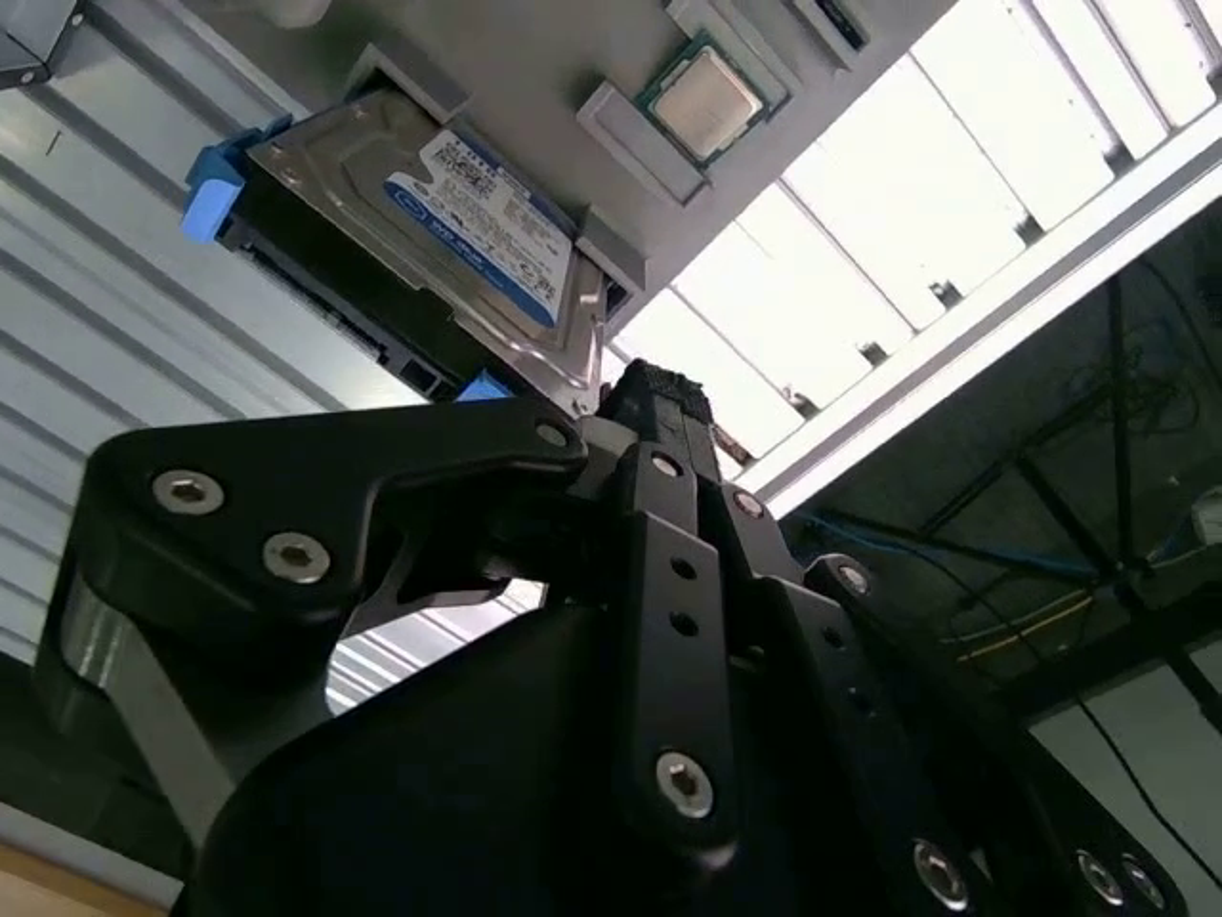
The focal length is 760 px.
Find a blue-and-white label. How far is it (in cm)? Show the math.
Location: (472, 205)
Edges: (423, 163), (564, 284)
Span in pixels = √((564 − 423)² + (284 − 163)²) = 186 px
Actual span ≈ 5.6 cm
Distance = focal length × actual span / span in pixels = 760 × 5.6 / 186 = 22.9 cm
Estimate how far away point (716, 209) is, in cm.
30.7
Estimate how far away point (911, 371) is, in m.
0.353
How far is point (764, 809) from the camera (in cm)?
7.2
